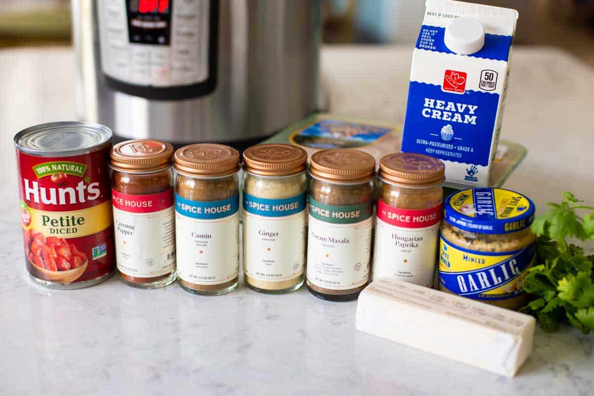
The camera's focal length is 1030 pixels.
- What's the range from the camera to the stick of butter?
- 70.8 centimeters.
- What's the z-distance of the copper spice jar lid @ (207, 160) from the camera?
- 75.6 centimeters.
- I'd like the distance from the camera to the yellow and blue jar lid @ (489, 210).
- 75.0 centimeters.
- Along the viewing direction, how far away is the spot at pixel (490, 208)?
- 75.4 centimeters.
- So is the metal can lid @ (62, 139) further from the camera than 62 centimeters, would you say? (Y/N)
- Y.
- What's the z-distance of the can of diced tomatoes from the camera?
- 76.5 centimeters.
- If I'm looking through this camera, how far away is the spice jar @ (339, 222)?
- 75.6 centimeters.
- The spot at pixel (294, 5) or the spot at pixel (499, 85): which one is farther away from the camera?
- The spot at pixel (294, 5).
